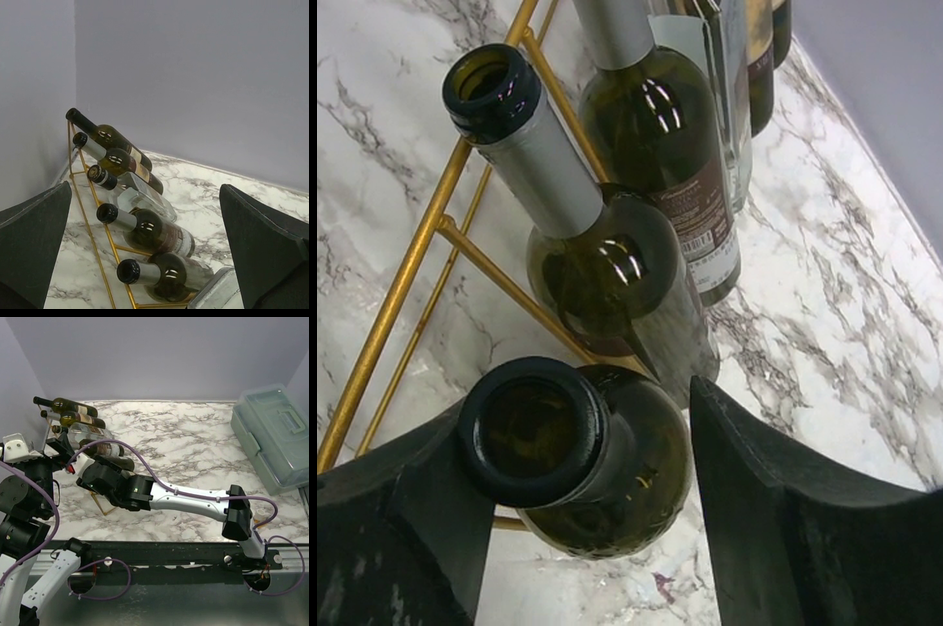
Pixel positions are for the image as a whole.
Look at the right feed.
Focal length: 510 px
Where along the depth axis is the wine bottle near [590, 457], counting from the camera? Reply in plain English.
The wine bottle near [590, 457] is at a depth of 3.8 in.
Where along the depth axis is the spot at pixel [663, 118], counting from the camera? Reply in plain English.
The spot at pixel [663, 118] is at a depth of 9.9 in.
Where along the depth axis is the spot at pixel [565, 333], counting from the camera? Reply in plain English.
The spot at pixel [565, 333] is at a depth of 9.3 in.
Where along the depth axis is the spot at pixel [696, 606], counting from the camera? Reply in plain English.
The spot at pixel [696, 606] is at a depth of 15.4 in.
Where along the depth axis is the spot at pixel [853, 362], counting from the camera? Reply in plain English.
The spot at pixel [853, 362] is at a depth of 20.5 in.
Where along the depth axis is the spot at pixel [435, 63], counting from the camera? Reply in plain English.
The spot at pixel [435, 63] is at a depth of 15.4 in.
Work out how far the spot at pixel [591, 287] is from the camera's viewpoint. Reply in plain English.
The range from the camera to the spot at pixel [591, 287] is 8.6 in.
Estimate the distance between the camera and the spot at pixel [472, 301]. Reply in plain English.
The camera's distance to the spot at pixel [472, 301] comes out to 14.4 in.
